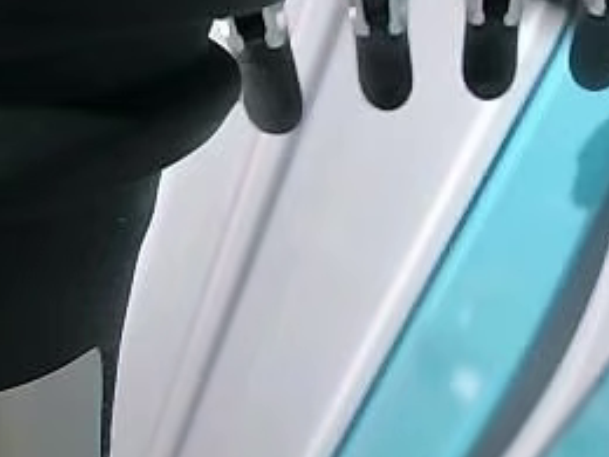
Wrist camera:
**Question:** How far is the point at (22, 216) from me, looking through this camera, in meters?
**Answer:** The point at (22, 216) sits about 0.06 m away.

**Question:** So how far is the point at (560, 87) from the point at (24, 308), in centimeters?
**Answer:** 21 cm or so.

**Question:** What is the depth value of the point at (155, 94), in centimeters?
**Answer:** 6 cm or so.

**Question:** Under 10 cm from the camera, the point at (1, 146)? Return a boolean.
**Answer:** true

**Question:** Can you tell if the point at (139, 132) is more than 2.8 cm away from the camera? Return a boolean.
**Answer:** true

